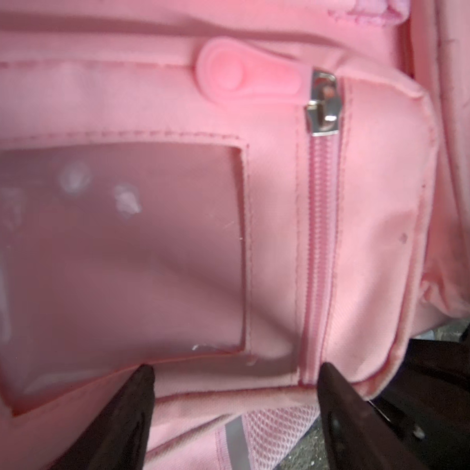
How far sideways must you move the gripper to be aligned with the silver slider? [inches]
Right by 1.1 in.
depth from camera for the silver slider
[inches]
3.0 in.
